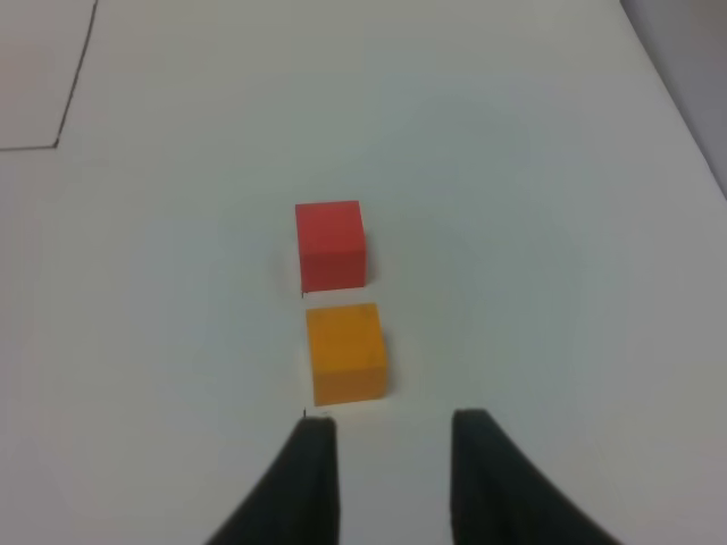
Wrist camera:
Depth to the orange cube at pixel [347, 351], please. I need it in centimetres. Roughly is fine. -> 36
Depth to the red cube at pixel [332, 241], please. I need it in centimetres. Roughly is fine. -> 40
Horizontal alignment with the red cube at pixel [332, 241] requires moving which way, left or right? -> left
